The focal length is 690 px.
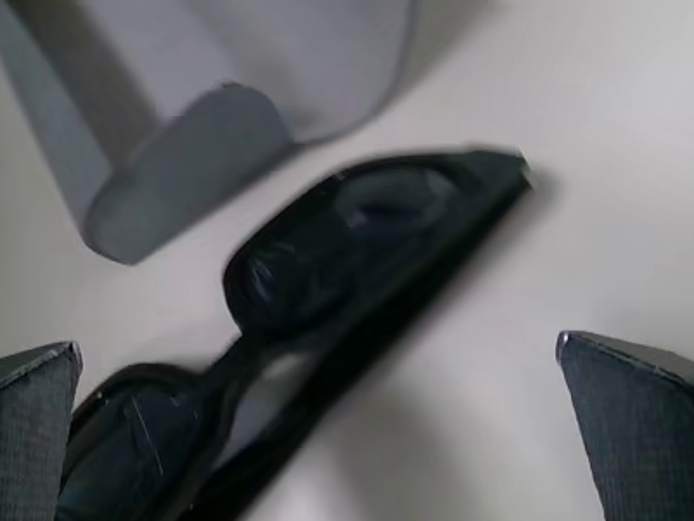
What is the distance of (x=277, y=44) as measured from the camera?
20.4 cm

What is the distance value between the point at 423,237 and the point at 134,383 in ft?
0.22

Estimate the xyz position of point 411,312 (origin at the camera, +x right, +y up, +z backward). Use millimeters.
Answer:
(13, -11, -147)

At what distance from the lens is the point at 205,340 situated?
157mm

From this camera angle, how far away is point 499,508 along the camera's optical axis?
122mm

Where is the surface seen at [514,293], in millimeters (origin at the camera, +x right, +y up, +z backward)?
(34, -7, -145)

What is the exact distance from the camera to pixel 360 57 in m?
0.19

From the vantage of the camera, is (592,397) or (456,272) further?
(456,272)

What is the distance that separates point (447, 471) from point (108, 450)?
0.07 meters

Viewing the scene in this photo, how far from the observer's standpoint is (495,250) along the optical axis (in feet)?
0.50

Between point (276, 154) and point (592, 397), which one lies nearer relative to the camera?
point (592, 397)

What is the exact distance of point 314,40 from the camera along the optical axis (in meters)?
0.20

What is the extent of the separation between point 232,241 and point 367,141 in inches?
1.69

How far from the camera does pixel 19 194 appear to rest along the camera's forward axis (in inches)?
7.71

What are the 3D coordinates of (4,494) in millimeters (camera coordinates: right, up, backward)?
(-36, -25, -67)

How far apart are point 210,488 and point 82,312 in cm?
6.6

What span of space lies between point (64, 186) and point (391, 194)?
0.269 feet

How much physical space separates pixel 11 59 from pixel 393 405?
151mm

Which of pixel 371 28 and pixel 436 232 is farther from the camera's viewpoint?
pixel 371 28

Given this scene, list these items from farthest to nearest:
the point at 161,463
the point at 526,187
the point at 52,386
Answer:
the point at 526,187 > the point at 161,463 > the point at 52,386

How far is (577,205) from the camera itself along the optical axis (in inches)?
6.01

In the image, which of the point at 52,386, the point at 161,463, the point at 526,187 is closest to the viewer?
the point at 52,386

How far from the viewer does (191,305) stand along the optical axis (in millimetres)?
163
